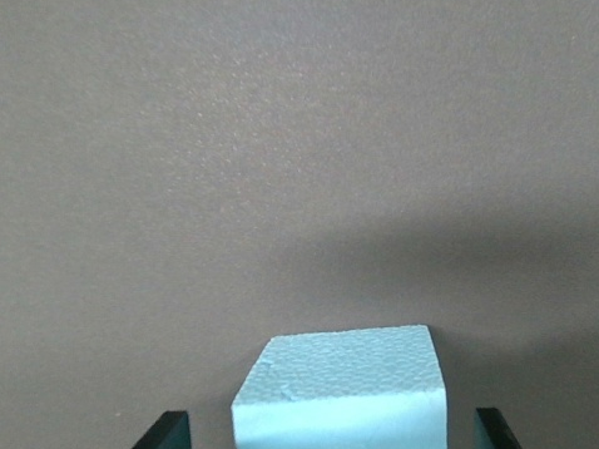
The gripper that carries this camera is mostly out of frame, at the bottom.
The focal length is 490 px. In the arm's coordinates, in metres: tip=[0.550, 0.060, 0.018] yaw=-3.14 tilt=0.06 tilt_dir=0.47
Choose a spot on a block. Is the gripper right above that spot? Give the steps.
Block: pixel (340, 414)
Spot straight below the gripper: (334, 441)
Gap right in the image ~ 0.006 m
Gap up in the image ~ 0.026 m
Image right, in the arm's axes = (cos(yaw), sin(yaw)) = (cos(-3.14), sin(-3.14)) = (-1.000, -0.002)
Image up, in the arm's axes = (-sin(yaw), cos(yaw)) = (0.002, -1.000)
Move = gap right * image right + gap up * image up = 0.006 * (-1.000, -0.002) + 0.026 * (0.002, -1.000) = (-0.006, -0.026) m
Target = tip + move = (0.550, 0.060) + (-0.006, -0.026) = (0.544, 0.034) m
Length of the move = sqrt((-0.006)**2 + (-0.026)**2) = 0.027 m
Lined up (within 0.02 m)? 0.027 >= 0.02, so no
